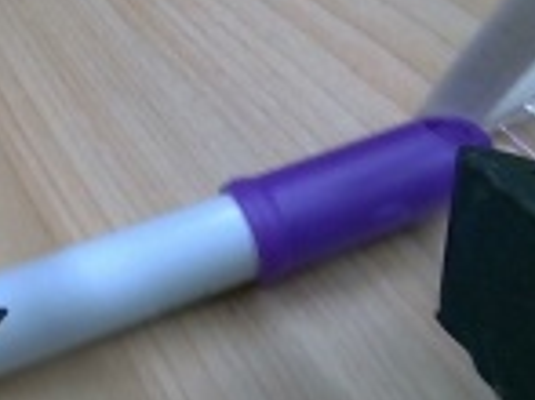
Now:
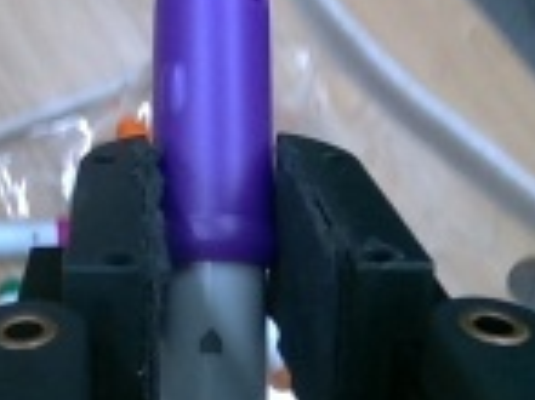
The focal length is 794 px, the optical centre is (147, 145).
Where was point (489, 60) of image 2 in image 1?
out of view
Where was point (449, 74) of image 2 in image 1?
out of view
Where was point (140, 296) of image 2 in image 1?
on the gripper
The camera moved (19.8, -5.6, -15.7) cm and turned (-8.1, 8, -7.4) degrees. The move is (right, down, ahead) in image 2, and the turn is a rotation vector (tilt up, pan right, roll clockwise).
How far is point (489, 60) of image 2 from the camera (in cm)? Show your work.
Match in image 1: out of view, so can't triangulate
Estimated depth ≈ 42.7 cm
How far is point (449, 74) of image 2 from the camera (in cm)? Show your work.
Match in image 1: out of view, so can't triangulate
Estimated depth ≈ 41.7 cm
